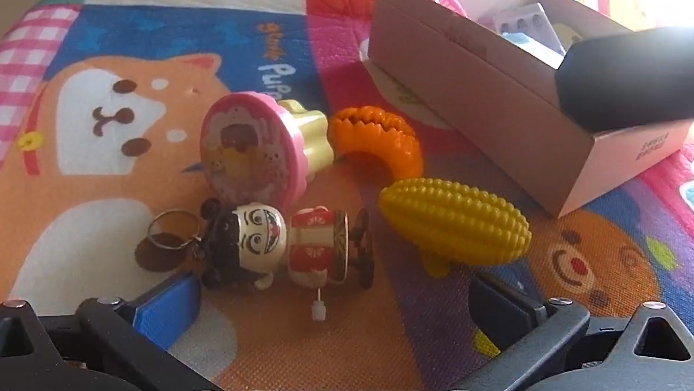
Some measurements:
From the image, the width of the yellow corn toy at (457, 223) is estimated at three centimetres.
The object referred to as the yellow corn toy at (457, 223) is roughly five centimetres long.
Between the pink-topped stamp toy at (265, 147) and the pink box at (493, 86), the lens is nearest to the pink-topped stamp toy.
